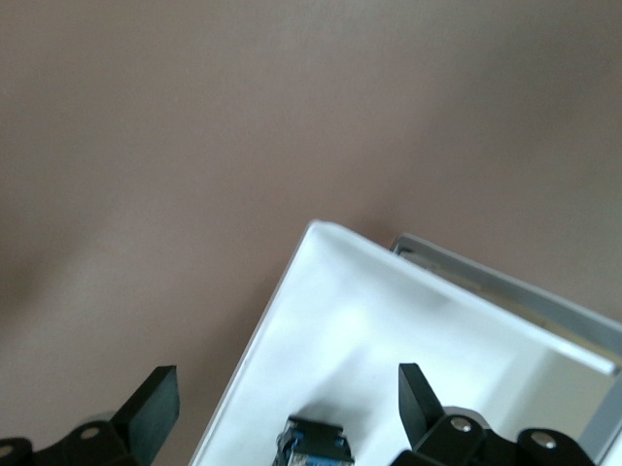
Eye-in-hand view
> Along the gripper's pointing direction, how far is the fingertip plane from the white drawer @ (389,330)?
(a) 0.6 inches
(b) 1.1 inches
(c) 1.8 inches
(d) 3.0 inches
(c) 1.8 inches
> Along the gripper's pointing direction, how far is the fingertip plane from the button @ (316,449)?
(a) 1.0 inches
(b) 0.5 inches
(a) 1.0 inches
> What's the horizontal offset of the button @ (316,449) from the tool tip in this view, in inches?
right by 0.5 inches
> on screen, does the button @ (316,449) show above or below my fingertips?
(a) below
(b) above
(a) below
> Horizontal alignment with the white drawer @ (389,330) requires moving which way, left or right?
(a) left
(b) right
(b) right
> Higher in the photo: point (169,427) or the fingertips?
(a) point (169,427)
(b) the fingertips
(b) the fingertips
